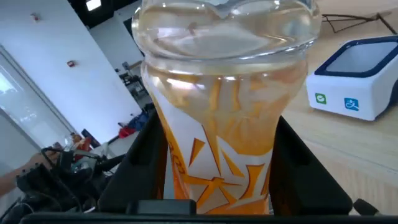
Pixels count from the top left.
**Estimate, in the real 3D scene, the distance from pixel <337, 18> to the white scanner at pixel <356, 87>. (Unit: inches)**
The distance is about 19.6 in.

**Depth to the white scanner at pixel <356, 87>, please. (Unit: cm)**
24.5 cm from the camera.

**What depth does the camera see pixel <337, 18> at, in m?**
I'd estimate 0.606 m.

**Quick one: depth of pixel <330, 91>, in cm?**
About 28.0 cm from the camera.

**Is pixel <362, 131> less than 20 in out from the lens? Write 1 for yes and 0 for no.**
1

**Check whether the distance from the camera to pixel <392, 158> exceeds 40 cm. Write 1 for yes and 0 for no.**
0

